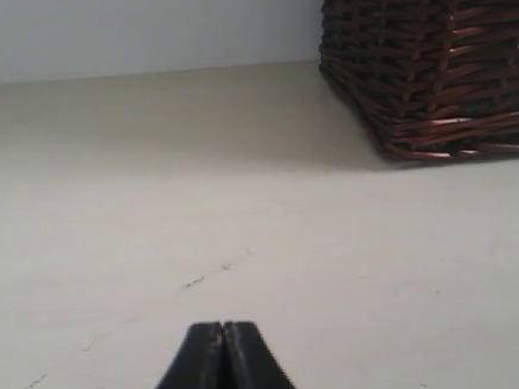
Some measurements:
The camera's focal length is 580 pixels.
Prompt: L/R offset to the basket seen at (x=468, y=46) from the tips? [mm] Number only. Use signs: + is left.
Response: -176

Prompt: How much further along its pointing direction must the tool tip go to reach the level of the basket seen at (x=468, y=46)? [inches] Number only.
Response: 13.0

